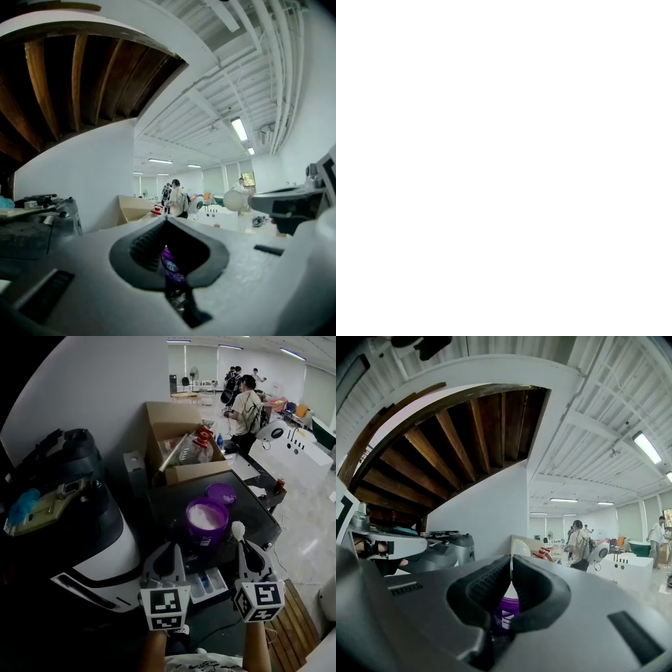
The z-distance from the camera to the surface at x=531, y=494 is 3.8 m.
From the viewpoint of this photo, the surface at x=562, y=538 is 5.5 m away.
Seen from the camera, of the surface at x=555, y=474 and the surface at x=515, y=497 the further one is the surface at x=555, y=474.
The z-distance from the camera to the surface at x=604, y=480 is 2.2 m.
Measured in 3D, the distance from the surface at x=604, y=480 to the surface at x=531, y=494 is 2.6 m.
In camera coordinates, the surface at x=471, y=486 has a depth of 1.7 m.
